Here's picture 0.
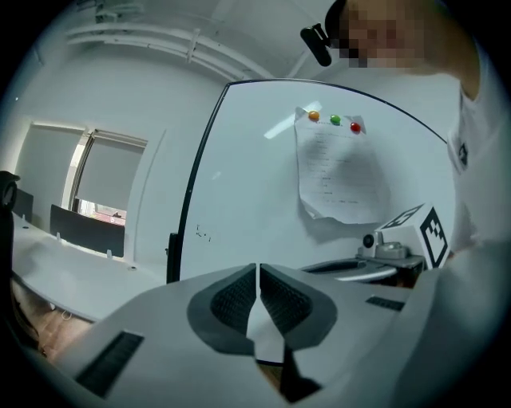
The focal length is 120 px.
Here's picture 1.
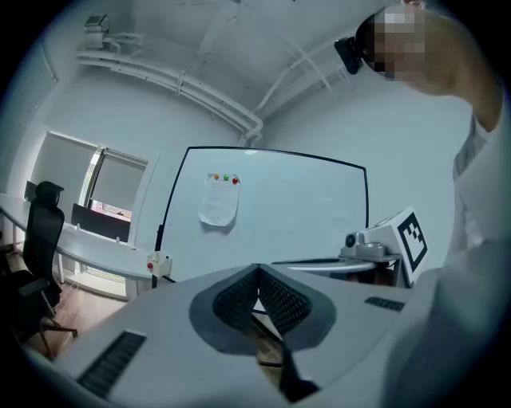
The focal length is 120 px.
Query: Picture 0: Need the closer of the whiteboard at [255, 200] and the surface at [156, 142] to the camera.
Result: The whiteboard at [255, 200]
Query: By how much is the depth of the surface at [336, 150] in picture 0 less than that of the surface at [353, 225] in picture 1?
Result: 0.295 metres
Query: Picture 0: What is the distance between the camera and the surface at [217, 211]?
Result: 0.263 metres
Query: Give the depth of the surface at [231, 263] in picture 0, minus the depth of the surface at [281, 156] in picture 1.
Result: -0.411 metres
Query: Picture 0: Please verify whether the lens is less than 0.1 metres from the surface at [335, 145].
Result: Nope
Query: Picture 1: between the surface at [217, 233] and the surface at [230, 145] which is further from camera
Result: The surface at [230, 145]
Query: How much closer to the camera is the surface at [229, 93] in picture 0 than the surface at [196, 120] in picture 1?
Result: 1.103 metres
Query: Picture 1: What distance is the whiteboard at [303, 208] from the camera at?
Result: 0.577 metres
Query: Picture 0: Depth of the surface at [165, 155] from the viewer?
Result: 0.811 metres
